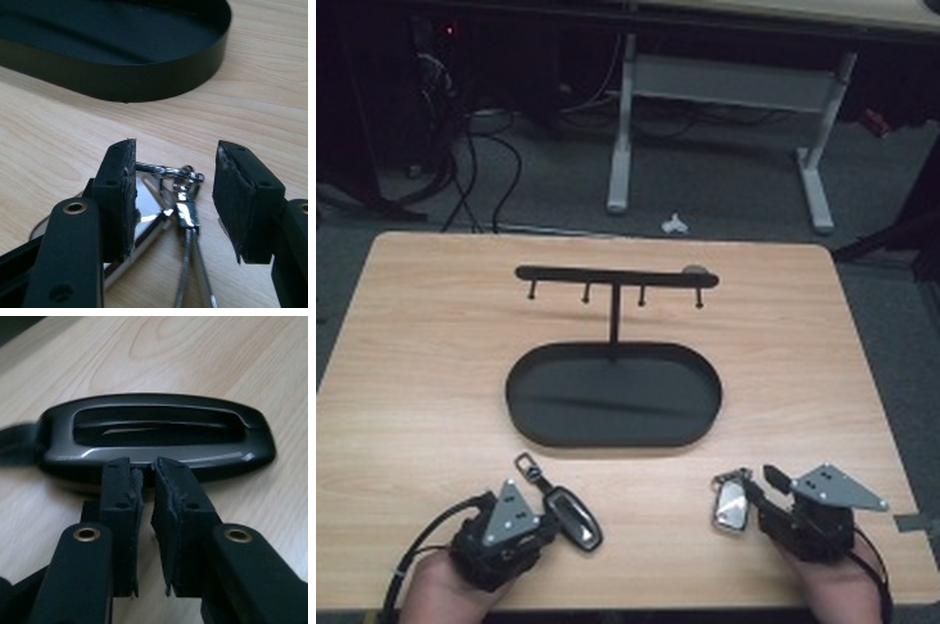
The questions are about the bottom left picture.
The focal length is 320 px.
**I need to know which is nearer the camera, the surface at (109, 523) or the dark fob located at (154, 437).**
surface at (109, 523)

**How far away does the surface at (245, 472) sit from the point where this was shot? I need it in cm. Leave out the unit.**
12.2

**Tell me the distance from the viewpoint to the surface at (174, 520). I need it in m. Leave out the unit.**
0.077

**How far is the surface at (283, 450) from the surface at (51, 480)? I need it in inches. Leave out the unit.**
3.8

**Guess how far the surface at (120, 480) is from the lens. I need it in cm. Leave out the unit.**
8.5

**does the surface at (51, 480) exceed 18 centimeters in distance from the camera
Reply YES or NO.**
NO.

